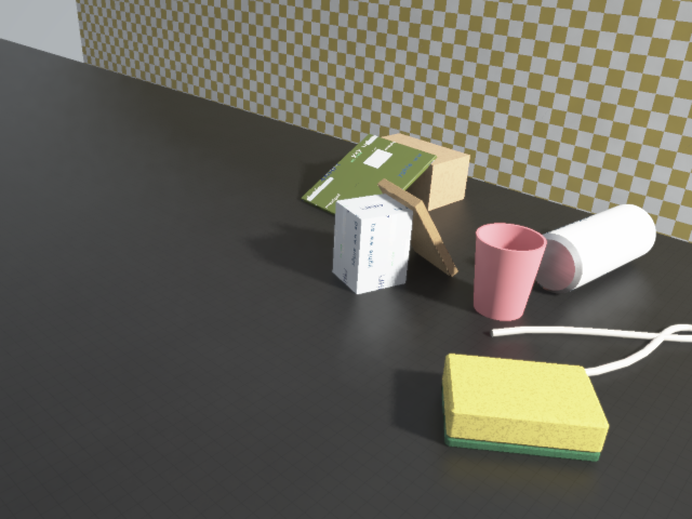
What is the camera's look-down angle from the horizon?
26°
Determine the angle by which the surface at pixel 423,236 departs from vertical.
33°
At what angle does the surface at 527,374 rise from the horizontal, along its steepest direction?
0°
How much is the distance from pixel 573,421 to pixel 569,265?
19.5 centimeters
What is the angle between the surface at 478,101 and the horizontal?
90°
